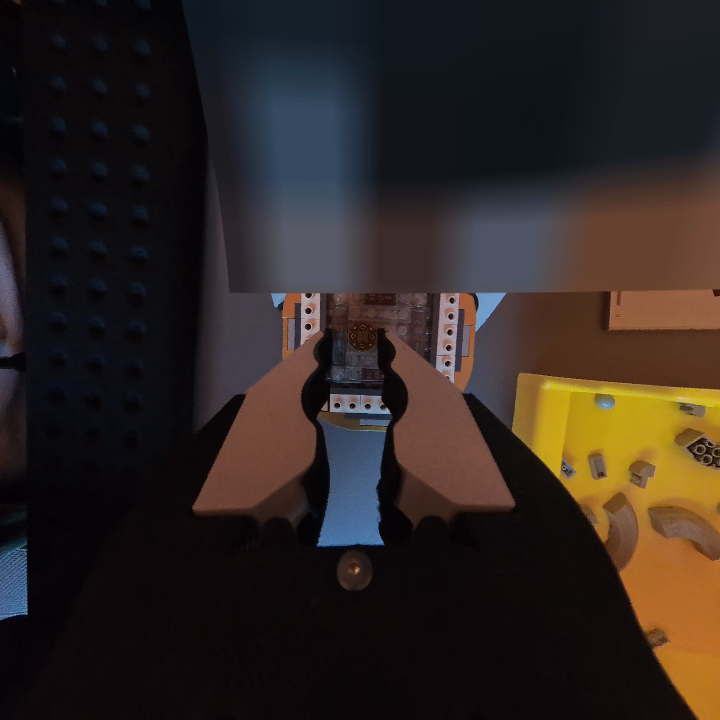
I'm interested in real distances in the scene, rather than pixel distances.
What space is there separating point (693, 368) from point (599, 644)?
10.00 inches

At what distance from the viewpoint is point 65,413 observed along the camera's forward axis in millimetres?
188

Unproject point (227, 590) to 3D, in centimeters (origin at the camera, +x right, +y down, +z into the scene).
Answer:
(-2.1, 3.6, 4.8)

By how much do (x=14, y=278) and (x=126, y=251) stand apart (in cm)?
11.3

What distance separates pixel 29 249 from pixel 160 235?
7.8 centimetres

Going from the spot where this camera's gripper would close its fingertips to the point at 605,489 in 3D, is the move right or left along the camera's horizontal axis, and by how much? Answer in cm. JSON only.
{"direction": "right", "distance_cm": 17.3}

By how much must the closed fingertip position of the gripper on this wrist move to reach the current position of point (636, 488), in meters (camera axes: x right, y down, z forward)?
(0.195, 0.103, 0.058)

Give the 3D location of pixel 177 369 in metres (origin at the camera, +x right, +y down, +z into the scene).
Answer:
(-0.117, 0.006, 0.193)

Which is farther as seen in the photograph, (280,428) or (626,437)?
(626,437)

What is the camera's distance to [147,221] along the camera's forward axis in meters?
0.178

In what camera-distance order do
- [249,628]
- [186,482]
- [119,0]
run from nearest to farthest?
[249,628] < [186,482] < [119,0]

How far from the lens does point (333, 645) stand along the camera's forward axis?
0.042 m

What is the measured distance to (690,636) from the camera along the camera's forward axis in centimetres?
22.1

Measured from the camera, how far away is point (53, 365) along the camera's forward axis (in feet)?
0.609

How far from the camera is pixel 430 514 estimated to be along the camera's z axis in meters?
0.067

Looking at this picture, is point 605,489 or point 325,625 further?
point 605,489

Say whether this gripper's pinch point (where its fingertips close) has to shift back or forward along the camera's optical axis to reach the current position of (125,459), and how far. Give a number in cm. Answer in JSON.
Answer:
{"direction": "forward", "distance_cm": 3.8}

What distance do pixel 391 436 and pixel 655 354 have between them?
0.230m

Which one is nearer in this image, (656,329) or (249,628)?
(249,628)

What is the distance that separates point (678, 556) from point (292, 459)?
0.305 m

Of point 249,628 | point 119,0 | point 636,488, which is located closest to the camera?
point 249,628

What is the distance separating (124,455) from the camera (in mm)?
191

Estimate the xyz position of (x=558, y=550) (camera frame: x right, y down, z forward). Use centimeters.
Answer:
(3.7, 3.5, 5.6)

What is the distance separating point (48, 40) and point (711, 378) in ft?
1.496

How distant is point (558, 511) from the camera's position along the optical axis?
6.3 centimetres

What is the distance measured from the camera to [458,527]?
0.063m

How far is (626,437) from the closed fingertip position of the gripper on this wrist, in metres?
0.203
